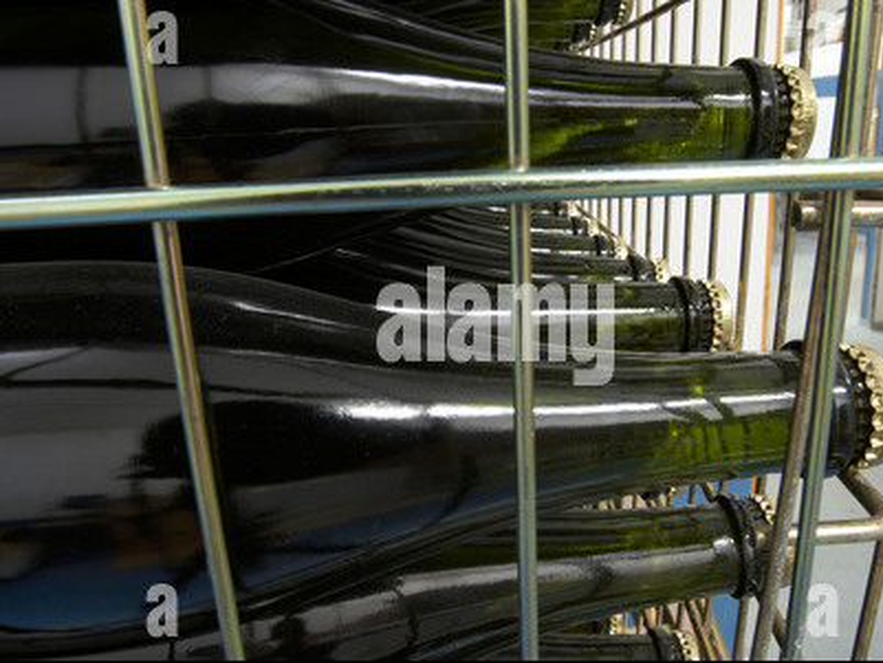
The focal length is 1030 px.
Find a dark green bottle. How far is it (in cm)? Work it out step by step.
Position in the image: (487, 589)
Edge pixels: (111, 655), (765, 536)
Apparent span = sqrt((765 - 111)^2 + (655 - 536)^2) = 665 px
Actual span: about 21.9 cm
Depth = focal length * actual span / apparent span = 1030 * 21.9 / 665 = 33.9 cm
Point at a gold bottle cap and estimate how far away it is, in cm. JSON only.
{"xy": [877, 404], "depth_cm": 28.2}
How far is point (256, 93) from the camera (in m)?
0.298
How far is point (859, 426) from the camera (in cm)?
28.2
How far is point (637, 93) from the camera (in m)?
0.329
